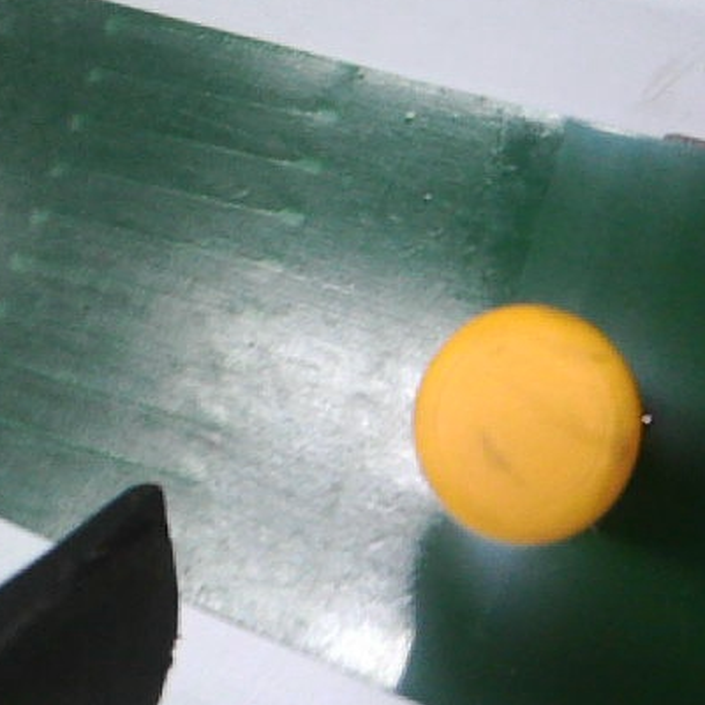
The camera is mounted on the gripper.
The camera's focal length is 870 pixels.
Robot, how far are your fingertips from the yellow cap at (x=527, y=423)? Report lengths in cm. Reply in plain English. Estimated at 3.7 centimetres.
